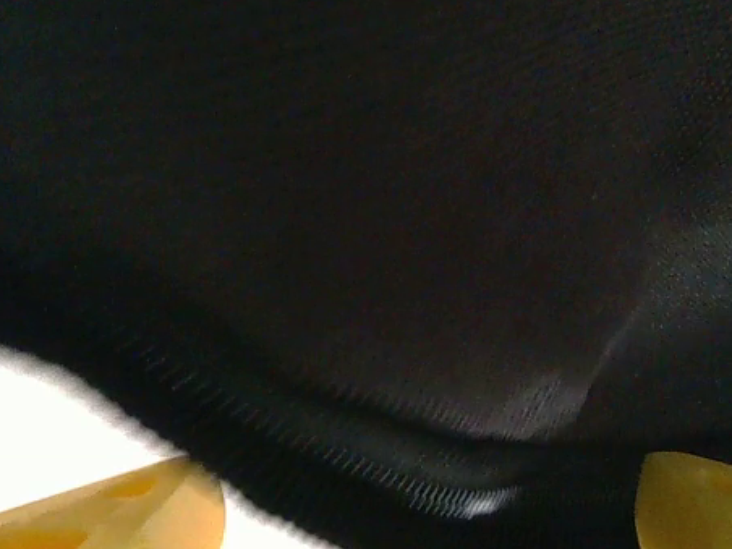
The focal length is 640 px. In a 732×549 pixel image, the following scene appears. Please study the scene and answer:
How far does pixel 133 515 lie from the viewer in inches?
2.98

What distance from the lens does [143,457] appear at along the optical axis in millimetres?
199

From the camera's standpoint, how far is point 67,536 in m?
0.076

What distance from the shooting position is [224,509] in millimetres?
98

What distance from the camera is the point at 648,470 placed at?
0.086 meters

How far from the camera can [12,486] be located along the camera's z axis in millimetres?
196

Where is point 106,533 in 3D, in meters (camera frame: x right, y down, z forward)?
(-0.028, 0.028, 0.073)

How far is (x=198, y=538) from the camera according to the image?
0.089m

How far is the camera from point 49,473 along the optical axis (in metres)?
0.196

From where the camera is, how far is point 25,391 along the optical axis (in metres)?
0.177
